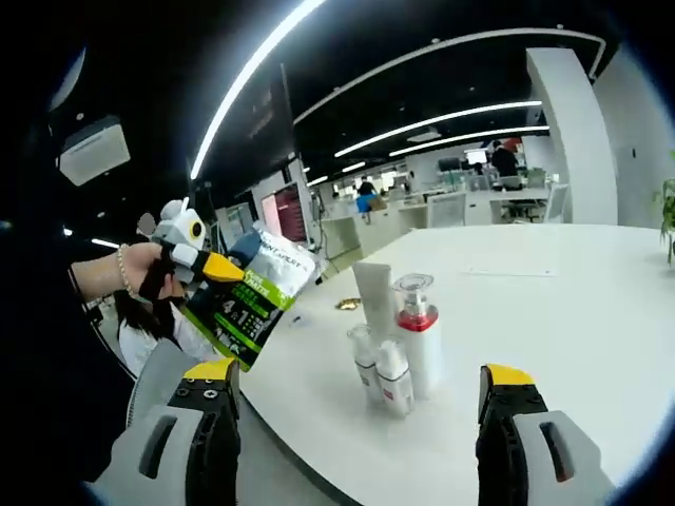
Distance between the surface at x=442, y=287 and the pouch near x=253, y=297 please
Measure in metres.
0.465 m
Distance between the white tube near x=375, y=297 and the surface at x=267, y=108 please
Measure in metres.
0.736 m
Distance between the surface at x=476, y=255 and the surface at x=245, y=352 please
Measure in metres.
0.721 m
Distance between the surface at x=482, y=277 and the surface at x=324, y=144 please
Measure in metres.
5.503 m
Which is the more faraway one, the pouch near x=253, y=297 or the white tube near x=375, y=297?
The white tube
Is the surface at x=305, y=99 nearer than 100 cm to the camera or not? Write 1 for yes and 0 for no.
0
